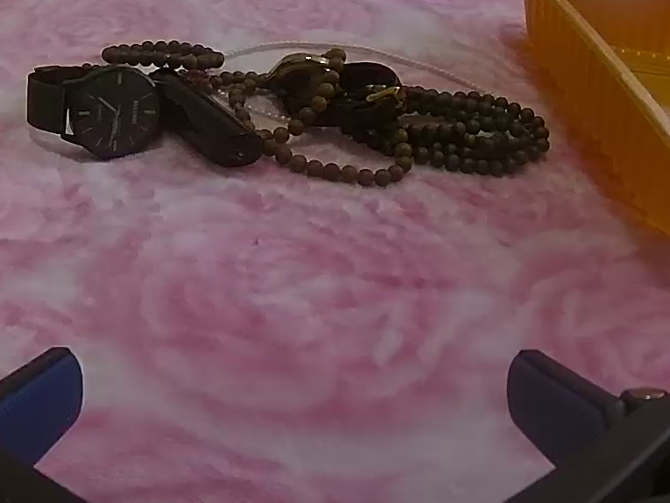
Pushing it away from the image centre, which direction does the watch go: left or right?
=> left
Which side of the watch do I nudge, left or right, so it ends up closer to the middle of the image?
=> left
